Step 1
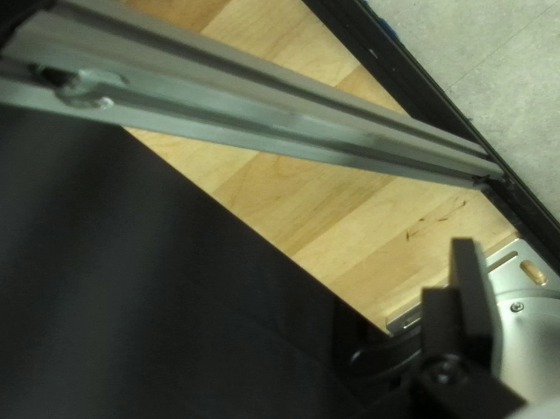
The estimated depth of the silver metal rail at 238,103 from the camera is 16.8 cm.
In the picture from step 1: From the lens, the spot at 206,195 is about 45.7 cm away.
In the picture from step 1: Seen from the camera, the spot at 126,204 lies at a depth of 52.9 cm.
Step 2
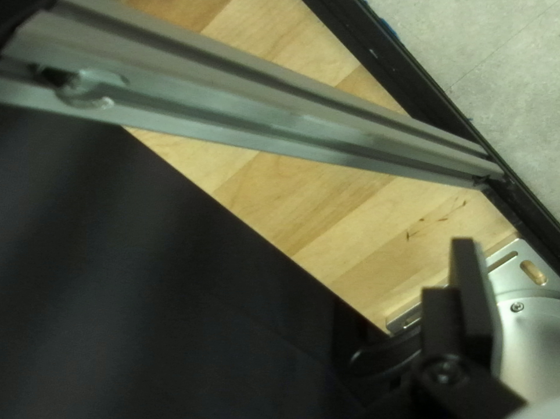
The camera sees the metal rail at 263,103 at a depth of 17.3 cm.
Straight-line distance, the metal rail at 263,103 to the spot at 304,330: 37.3 cm.
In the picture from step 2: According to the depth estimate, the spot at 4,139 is 46.5 cm from the camera.
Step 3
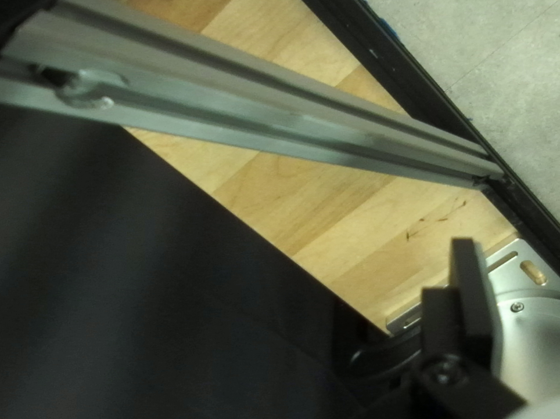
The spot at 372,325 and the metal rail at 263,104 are 33.5 cm apart.
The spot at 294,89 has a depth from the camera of 19.3 cm.
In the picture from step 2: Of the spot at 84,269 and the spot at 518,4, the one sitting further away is the spot at 84,269.
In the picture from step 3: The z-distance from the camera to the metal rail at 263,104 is 17.3 cm.
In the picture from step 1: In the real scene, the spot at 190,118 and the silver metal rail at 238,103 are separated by 1.3 cm, point to point.
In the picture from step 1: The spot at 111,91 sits 15.1 cm from the camera.
